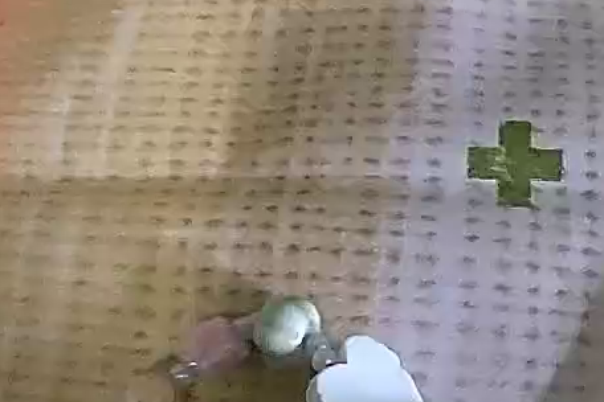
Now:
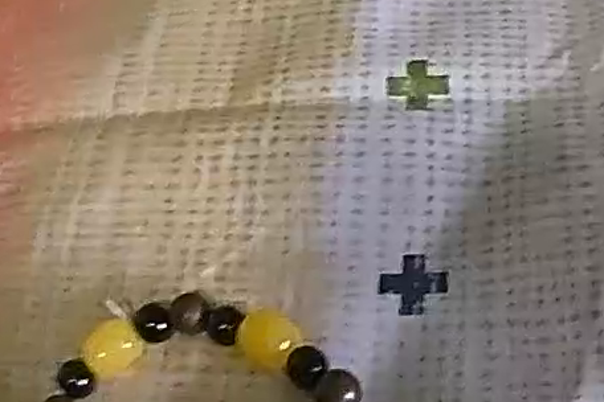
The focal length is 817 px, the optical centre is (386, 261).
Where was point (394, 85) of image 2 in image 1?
[479, 161]
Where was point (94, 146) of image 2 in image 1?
[34, 230]
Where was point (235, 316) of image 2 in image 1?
out of view
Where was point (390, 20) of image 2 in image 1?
[471, 48]
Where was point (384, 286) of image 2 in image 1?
out of view
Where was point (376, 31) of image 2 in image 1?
[451, 65]
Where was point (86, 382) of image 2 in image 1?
out of view
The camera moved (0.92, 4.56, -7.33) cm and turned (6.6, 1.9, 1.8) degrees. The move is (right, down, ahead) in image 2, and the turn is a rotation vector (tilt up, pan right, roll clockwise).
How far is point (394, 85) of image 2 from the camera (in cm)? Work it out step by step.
Same point in image 1: (479, 161)
Lens distortion: small
With the camera's turn undone = (479, 161) rotated by (-6.6, -1.9, -1.8) degrees = (449, 253)
Shift in y = 253 - 85 = 168 px
Pixels from centre = 253 - 261 = -8 px
Depth = (focal length * move down - pixels from centre * move ahead) / shift = (817 * 4.56 - (-8) * (-7.33)) / 168 = (3725.52 - 58.64) / 168 = 3666.88 / 168 = 21.8 cm
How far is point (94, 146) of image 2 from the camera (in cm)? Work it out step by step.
Same point in image 1: (34, 230)
Lens distortion: too large to triangulate
Depth: about 22.1 cm
